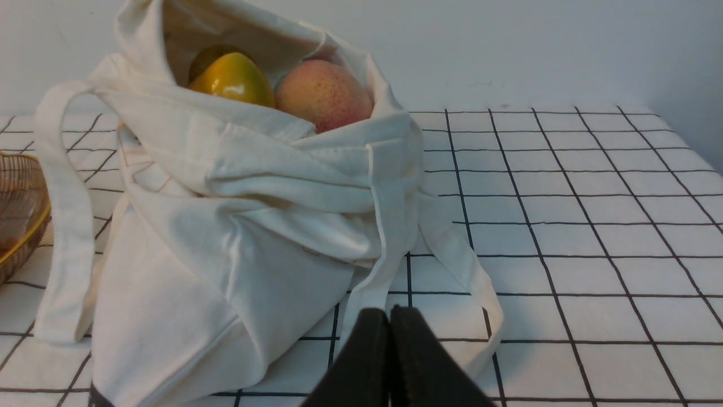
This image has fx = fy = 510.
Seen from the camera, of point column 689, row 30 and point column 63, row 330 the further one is point column 689, row 30.
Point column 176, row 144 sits 25.0 cm from the camera.
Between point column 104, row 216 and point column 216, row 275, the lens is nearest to point column 216, row 275.
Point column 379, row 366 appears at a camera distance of 8.9 cm.
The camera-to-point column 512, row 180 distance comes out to 46.8 cm.
